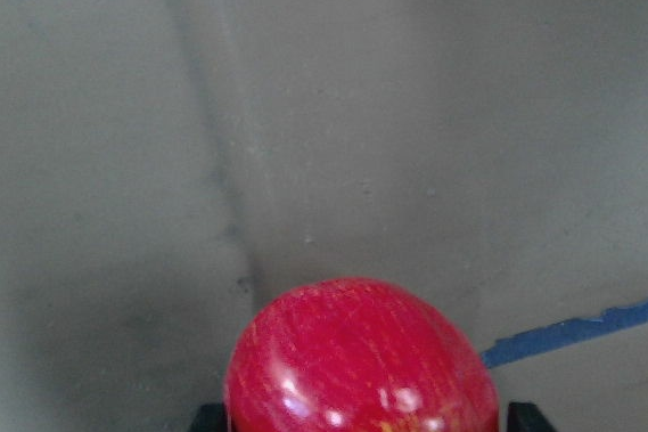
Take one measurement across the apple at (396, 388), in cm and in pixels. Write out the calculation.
Actual span ≈ 7.3 cm
Opposite edges: (224, 388), (493, 388)
Span in the image = 493 − 224 = 269 px
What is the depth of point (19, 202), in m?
0.177
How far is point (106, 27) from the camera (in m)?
0.171
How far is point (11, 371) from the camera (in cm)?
18.5
